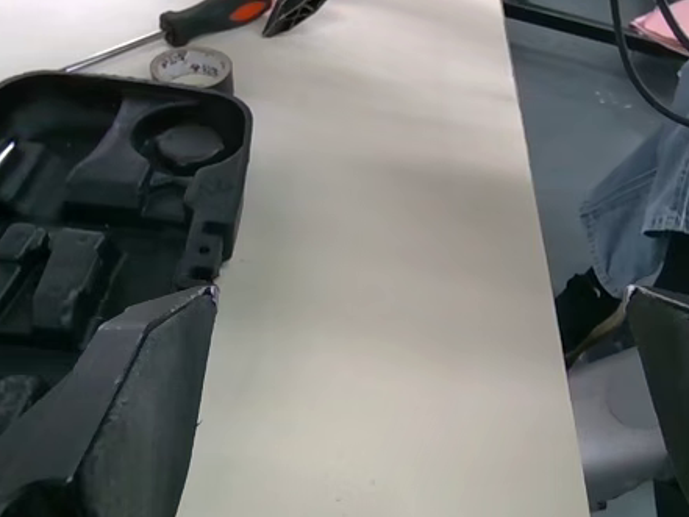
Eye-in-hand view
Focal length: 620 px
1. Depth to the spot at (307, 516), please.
20.7 centimeters.
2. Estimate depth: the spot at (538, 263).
29.9 centimeters.
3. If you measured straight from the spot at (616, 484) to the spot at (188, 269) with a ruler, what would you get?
31.9 centimeters.
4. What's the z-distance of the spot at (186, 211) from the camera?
28.4 centimeters.
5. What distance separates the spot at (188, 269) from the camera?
25.2 centimeters.
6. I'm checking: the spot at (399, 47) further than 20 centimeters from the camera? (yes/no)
Yes.
